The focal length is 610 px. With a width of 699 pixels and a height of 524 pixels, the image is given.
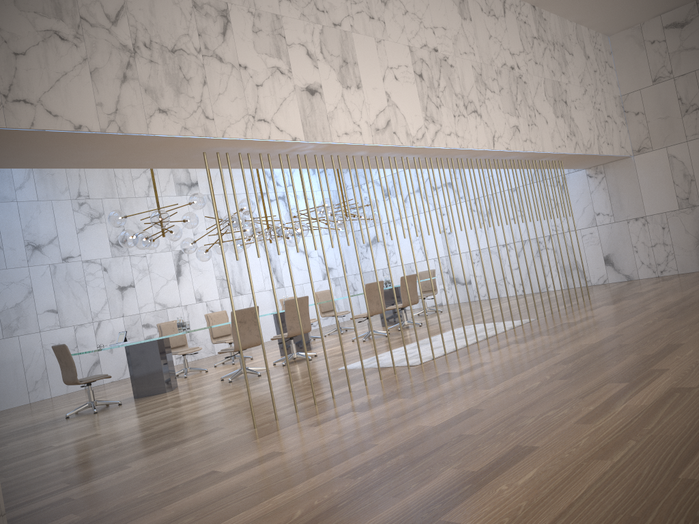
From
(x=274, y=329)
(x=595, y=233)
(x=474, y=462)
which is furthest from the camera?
(x=274, y=329)

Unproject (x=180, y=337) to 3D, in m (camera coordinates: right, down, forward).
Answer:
(-3.05, 1.36, 10.94)

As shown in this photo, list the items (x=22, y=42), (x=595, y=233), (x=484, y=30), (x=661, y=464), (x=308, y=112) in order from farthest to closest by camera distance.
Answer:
(x=595, y=233)
(x=484, y=30)
(x=308, y=112)
(x=22, y=42)
(x=661, y=464)

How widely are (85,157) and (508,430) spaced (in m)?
3.87

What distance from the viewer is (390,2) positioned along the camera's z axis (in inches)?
282

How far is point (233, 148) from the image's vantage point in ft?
18.3

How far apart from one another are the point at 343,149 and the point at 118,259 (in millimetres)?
7866

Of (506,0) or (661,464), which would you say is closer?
(661,464)

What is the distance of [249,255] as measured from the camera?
15029 mm

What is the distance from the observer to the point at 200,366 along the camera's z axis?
38.8 feet

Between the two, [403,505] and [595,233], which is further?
[595,233]

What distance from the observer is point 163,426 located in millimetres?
6157

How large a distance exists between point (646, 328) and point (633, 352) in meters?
1.28

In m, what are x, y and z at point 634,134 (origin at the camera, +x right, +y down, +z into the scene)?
(5.75, -2.58, 12.22)

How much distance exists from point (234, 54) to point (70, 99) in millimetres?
1614

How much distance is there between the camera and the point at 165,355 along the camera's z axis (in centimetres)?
893

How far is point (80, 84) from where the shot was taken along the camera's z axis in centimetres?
434

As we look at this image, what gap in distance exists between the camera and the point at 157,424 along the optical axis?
20.8ft

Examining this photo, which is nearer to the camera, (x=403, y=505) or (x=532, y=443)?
(x=403, y=505)

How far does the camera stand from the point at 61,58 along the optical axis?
4.27 metres

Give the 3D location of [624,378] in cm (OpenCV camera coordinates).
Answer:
(205, 87, 451)

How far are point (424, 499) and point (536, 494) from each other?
53cm

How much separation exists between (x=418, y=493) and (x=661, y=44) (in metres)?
11.7
